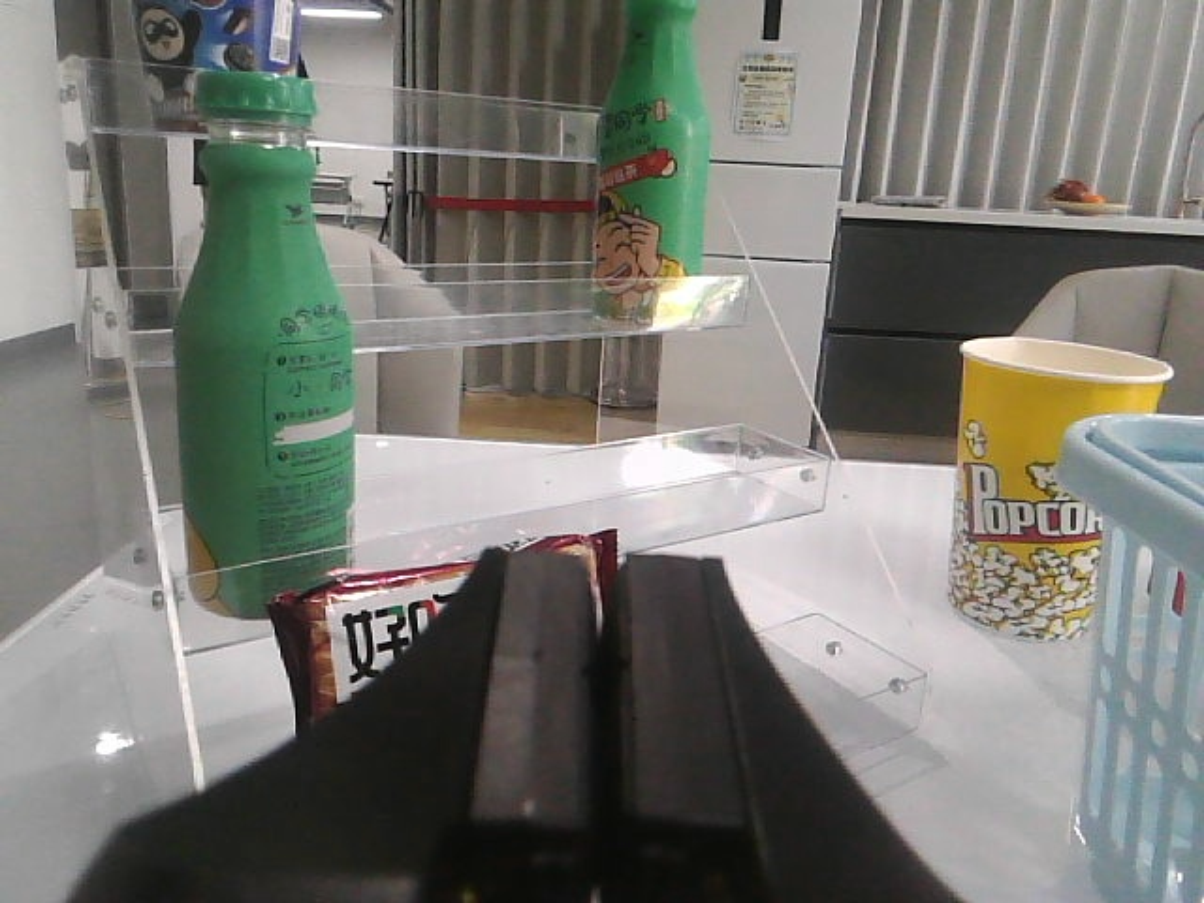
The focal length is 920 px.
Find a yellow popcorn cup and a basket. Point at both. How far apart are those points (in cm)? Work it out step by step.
Yellow popcorn cup: pixel (1026, 537), depth ≈ 57.2 cm
Basket: pixel (1131, 465), depth ≈ 33.1 cm
Offset across the image ≈ 9.3 cm
Depth offset = 57.2 − 33.1 = 24.1 cm
Straight-line distance = √(offset across the image² + depth offset²) = √(9.3² + 24.1²) = 25.8 cm
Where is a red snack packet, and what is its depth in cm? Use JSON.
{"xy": [345, 629], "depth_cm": 32.8}
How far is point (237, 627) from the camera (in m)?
0.35
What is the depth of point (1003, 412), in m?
0.56
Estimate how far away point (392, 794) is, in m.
0.07
